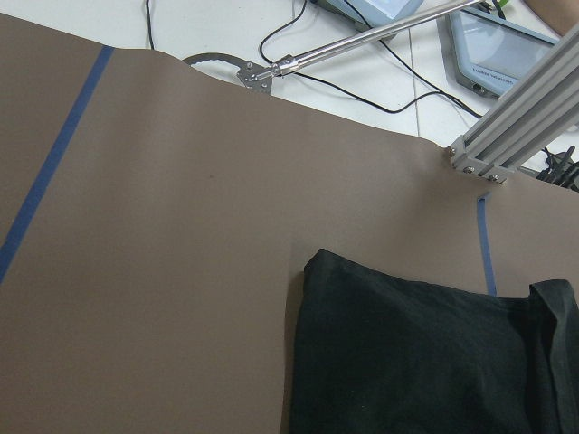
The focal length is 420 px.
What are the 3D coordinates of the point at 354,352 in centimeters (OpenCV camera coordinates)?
(4.9, 10.1, 32.1)

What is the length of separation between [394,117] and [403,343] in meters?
0.40

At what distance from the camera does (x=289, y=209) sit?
372mm

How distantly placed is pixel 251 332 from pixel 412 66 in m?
0.58

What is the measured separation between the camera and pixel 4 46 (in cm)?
36.1

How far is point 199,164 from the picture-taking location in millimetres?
365

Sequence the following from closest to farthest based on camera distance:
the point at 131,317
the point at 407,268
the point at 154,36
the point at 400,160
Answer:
the point at 131,317, the point at 407,268, the point at 400,160, the point at 154,36

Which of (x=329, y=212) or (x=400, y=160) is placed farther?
(x=400, y=160)

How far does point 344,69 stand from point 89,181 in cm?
46.0

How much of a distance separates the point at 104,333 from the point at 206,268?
8.2cm

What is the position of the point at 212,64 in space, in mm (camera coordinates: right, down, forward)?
(-104, -208, 565)

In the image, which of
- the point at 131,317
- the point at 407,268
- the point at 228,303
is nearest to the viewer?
the point at 131,317

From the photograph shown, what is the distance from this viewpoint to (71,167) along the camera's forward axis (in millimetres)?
326

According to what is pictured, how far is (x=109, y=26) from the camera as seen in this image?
556 mm

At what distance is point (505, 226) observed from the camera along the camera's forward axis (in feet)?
1.46

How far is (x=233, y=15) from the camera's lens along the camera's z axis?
64.0 cm

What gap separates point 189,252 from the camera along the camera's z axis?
12.75 inches

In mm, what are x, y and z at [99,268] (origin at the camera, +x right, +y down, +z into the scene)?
(-135, 35, 298)

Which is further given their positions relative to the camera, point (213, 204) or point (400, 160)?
point (400, 160)

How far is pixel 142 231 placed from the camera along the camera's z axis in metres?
0.32

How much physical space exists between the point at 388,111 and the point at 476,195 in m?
0.24

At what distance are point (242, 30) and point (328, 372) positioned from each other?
1.709 feet

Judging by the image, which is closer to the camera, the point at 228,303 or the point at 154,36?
the point at 228,303
